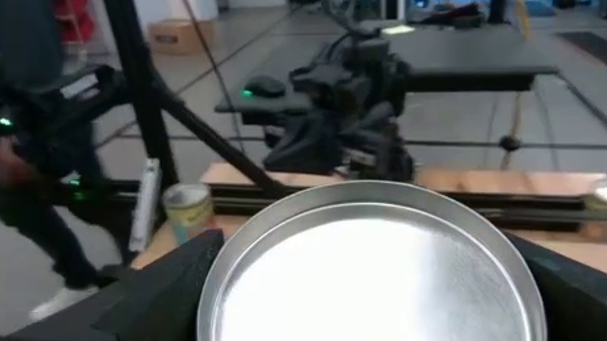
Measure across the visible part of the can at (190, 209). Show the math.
Real size ≈ 6.7 cm
Edges: (167, 217), (212, 202)
Apparent size = sqrt((212 - 167)^2 + (217 - 202)^2) = 47 px
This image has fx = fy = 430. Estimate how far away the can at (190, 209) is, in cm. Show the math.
Depth = focal length * real size / apparent size = 430 * 6.7 / 47 = 61.3 cm
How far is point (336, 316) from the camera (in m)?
0.094
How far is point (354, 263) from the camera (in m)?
0.102
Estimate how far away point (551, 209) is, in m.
0.670
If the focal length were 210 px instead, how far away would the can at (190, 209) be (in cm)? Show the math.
Depth = focal length * real size / apparent size = 210 * 6.7 / 47 = 29.9 cm
